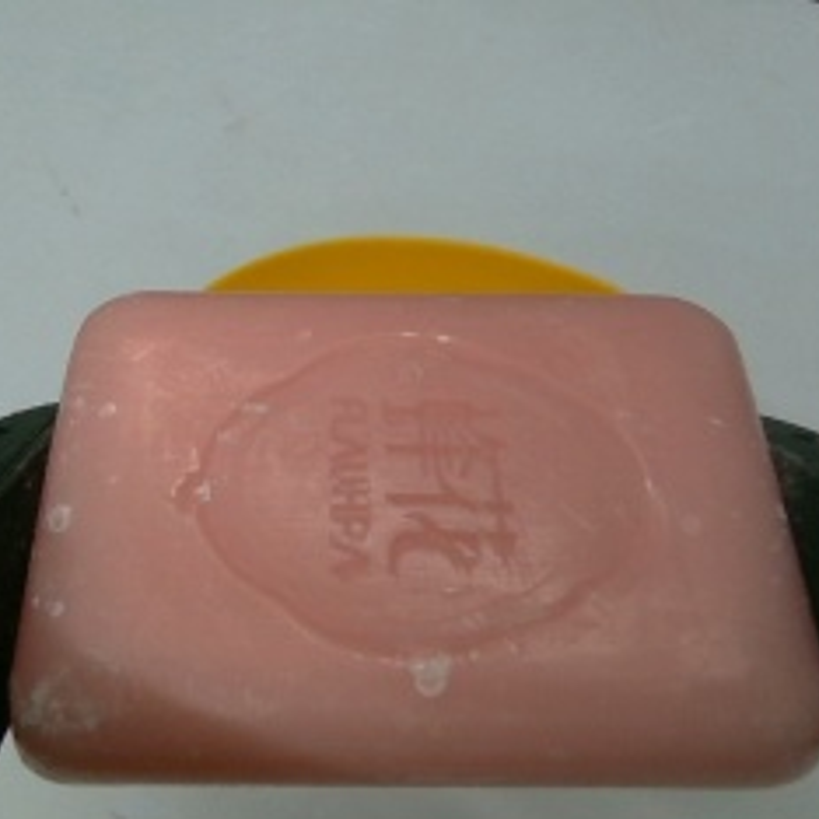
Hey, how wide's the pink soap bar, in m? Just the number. 0.049
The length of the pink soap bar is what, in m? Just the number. 0.074
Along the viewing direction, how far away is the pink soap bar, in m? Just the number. 0.071
